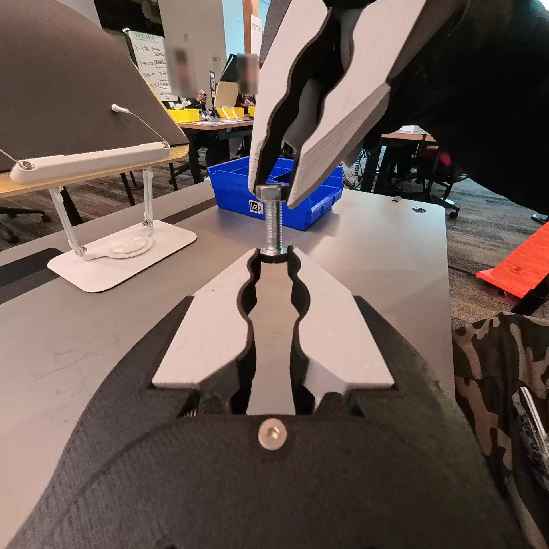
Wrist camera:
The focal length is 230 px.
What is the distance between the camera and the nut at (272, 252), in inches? 5.2
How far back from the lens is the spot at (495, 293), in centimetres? 142.1
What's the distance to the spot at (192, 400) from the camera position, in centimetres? 6.1
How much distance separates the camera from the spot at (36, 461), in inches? 7.6
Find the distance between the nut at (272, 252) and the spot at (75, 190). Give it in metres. 3.709
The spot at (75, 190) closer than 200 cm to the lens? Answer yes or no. No.
